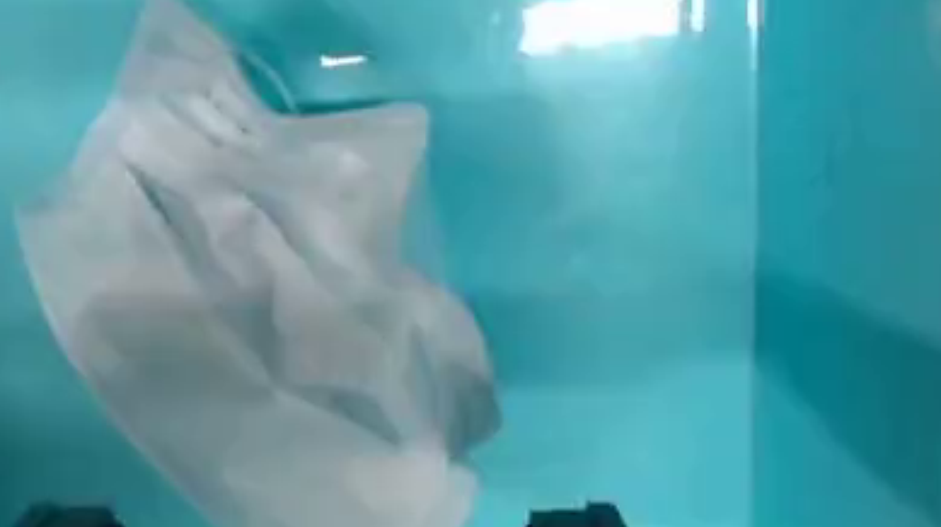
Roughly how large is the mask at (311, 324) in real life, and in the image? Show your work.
Physical size ≈ 14.0 cm
Edges: (60, 179), (494, 430)
Size in pixels = √((494 - 60)² + (430 - 179)²) = 501 px
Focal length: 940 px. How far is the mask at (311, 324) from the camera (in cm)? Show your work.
Depth = focal length · physical size / size in pixels = 940 · 14.0 / 501 = 26.3 cm
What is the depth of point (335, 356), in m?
0.246
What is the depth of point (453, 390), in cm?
22.7
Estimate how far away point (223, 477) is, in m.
0.255
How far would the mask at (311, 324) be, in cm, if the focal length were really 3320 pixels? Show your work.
Depth = focal length · physical size / size in pixels = 3320 · 14.0 / 501 = 92.8 cm
